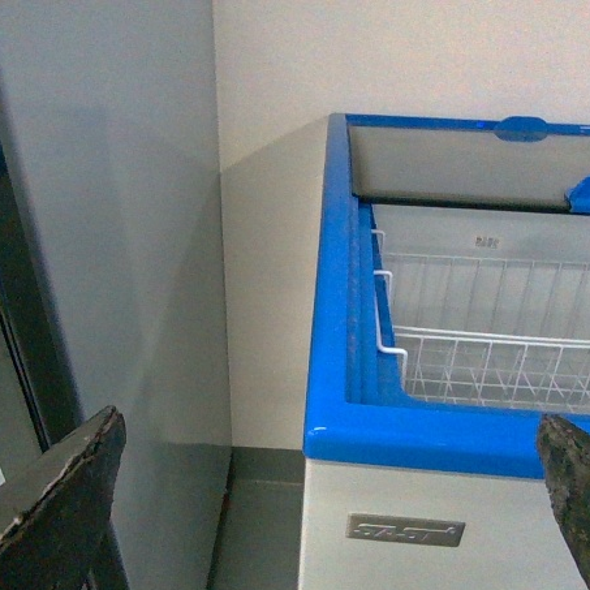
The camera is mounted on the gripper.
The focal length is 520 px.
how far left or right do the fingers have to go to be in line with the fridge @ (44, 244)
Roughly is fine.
14 centimetres left
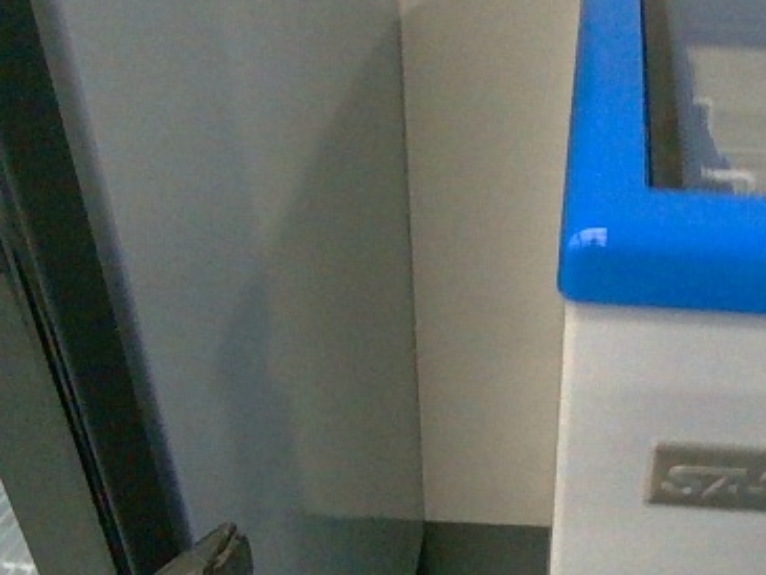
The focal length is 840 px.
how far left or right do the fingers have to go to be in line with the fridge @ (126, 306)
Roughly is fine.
14 centimetres left
